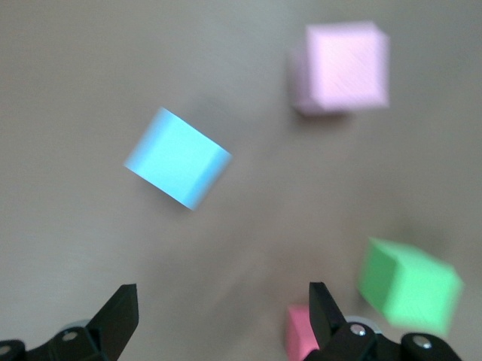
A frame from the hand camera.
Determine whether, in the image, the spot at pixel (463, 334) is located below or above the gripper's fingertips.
Below
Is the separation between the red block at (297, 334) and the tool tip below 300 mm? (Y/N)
Y
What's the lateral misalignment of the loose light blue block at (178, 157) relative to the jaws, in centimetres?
4.2 cm to the left
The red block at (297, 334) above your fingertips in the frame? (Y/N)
N
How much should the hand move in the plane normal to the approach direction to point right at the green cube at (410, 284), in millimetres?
172 mm to the right / 51 mm down
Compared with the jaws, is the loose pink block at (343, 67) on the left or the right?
Right
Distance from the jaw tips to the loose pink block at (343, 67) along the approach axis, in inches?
3.9 in
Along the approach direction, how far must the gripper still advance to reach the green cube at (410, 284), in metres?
0.105 m
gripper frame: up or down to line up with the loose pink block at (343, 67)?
Up
